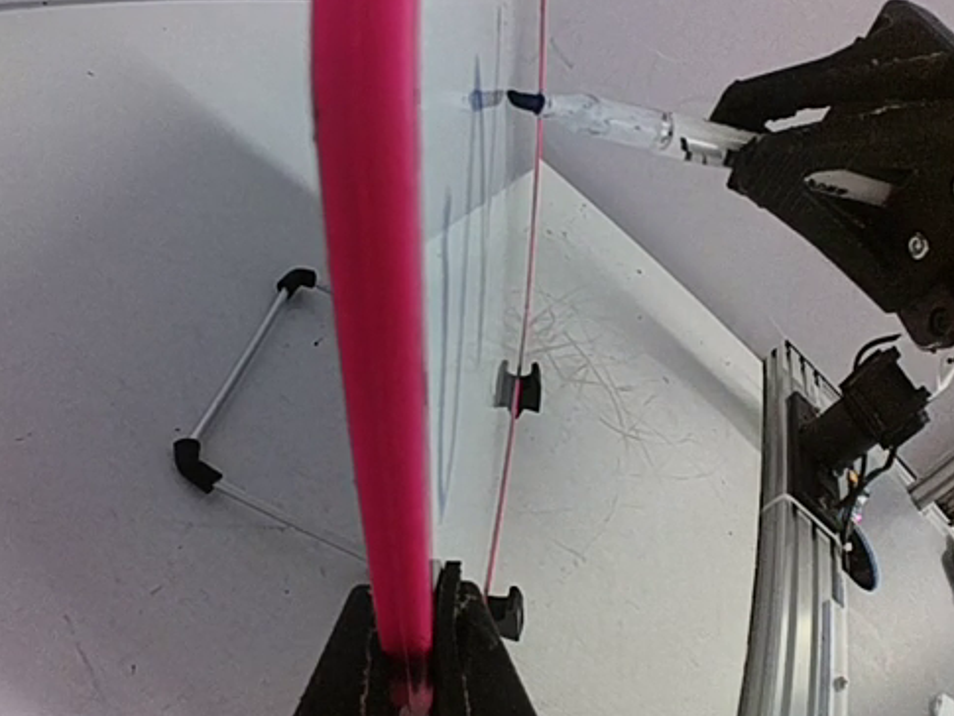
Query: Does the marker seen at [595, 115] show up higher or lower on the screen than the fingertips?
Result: Higher.
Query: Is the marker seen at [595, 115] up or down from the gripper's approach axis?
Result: Up.
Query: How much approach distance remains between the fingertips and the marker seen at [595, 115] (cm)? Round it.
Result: 7 centimeters.
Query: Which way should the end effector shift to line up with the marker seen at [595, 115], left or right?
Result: Right.
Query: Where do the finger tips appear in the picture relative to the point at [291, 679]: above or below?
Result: Above.
